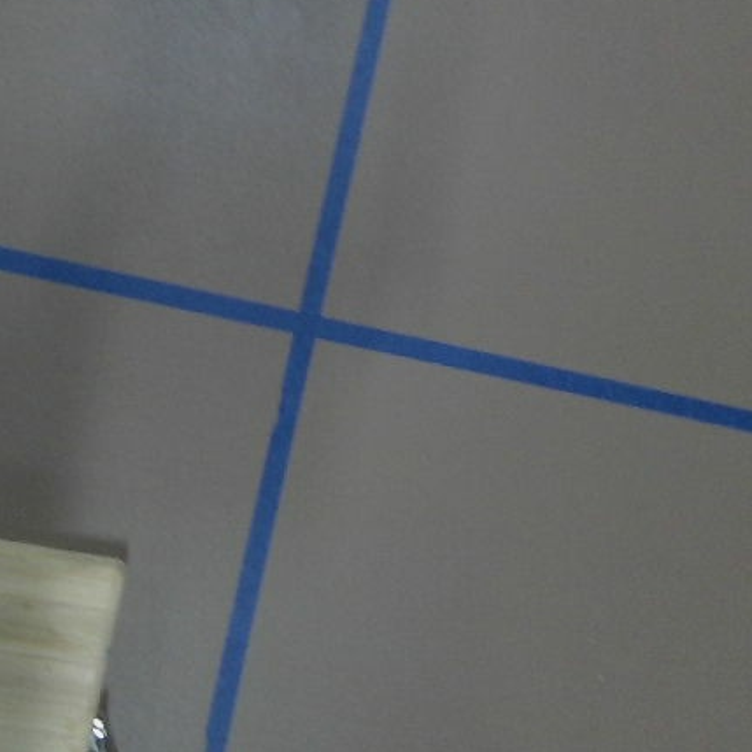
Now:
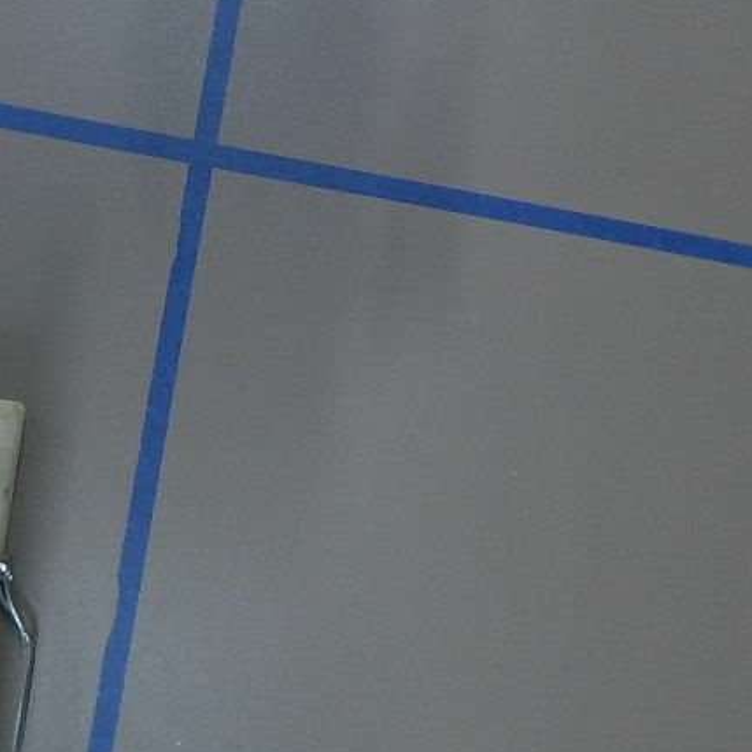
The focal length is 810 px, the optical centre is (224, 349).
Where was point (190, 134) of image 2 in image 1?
[294, 305]
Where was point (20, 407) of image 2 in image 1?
[122, 566]
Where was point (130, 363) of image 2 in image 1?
[227, 523]
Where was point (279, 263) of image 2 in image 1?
[373, 431]
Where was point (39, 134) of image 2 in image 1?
[151, 298]
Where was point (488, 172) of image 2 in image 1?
[574, 350]
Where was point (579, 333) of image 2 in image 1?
[655, 508]
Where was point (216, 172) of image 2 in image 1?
[319, 342]
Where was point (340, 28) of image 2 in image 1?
[441, 207]
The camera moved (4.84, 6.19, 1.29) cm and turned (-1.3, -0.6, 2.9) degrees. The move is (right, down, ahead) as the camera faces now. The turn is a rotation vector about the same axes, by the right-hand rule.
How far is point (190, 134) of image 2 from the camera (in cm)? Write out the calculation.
In image 1: (294, 305)
Lens distortion: small
Corrected for the turn = (294, 305) rotated by (1.3, 0.6, -2.9) degrees = (300, 283)
Shift in y = 283 − 134 = 149 px
Pixels from centre = 283 − 349 = -66 px
Depth = (focal length × move down − pixels from centre × move ahead) / shift = (810 × 6.19 − (-66) × 1.29) / 149 = (5013.9 − (-85.14)) / 149 = 5099.04 / 149 = 34.2 cm
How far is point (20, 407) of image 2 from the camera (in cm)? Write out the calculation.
In image 1: (122, 566)
Lens distortion: small
Corrected for the turn = (122, 566) rotated by (1.3, 0.6, -2.9) degrees = (142, 551)
Shift in y = 551 − 407 = 144 px
Pixels from centre = 551 − 349 = 202 px
Depth = (focal length × move down − pixels from centre × move ahead) / shift = (810 × 6.19 − 202 × 1.29) / 144 = (5013.9 − 260.58) / 144 = 4753.32 / 144 = 33.0 cm
